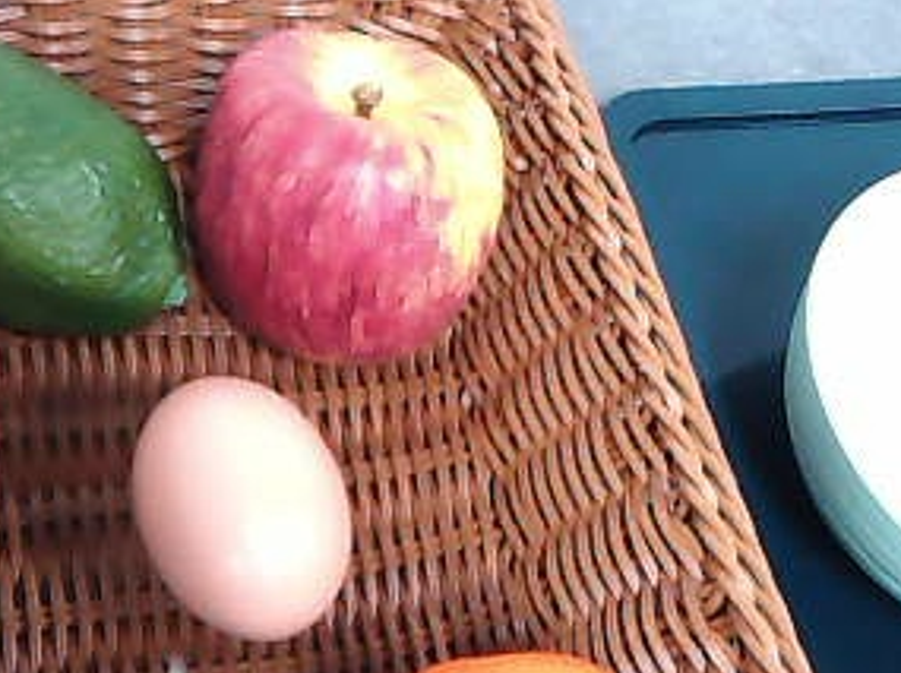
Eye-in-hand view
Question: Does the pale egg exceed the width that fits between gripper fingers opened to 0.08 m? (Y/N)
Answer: N.

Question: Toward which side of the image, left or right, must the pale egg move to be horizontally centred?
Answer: Right.

